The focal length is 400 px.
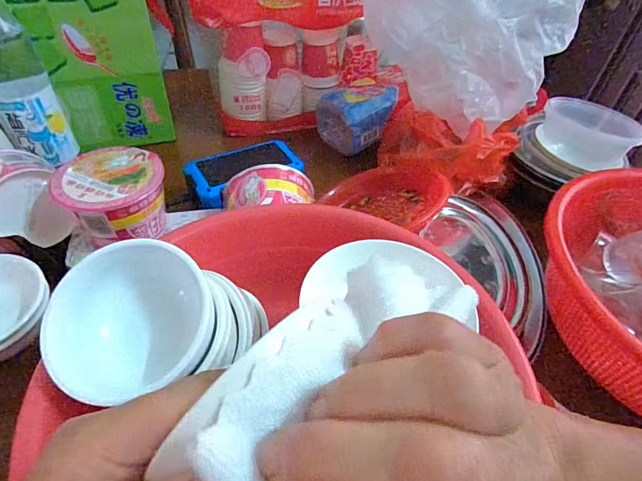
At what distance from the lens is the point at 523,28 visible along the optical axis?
1.559ft

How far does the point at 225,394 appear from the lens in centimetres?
11.9

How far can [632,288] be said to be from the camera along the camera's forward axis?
36.0cm

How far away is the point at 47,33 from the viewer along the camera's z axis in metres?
0.46

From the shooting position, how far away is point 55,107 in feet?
1.50

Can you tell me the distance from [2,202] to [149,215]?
12.9cm

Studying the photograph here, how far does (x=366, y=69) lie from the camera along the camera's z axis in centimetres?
61.3

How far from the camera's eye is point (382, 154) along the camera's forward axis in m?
0.54

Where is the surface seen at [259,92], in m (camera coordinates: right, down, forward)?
(-0.092, -0.219, 0.585)

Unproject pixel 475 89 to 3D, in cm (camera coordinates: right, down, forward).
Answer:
(17.3, -17.0, 44.5)

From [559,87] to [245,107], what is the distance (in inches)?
39.41

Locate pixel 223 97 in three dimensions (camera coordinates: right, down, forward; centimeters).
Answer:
(-14.6, -21.5, 59.2)

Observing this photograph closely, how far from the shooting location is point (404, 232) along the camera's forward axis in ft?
1.16

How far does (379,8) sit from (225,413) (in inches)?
19.70

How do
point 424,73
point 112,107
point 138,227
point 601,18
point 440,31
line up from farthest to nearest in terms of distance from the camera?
1. point 601,18
2. point 112,107
3. point 424,73
4. point 440,31
5. point 138,227

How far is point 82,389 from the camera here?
22.6cm

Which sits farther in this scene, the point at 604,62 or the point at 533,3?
the point at 604,62

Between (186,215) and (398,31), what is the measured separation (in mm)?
329

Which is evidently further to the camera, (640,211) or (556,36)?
(556,36)

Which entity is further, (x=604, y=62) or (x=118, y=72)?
(x=604, y=62)

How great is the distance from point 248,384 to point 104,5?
520mm

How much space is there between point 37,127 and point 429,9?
1.515ft

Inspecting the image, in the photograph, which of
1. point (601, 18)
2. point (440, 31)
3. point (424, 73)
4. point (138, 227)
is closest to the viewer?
point (138, 227)
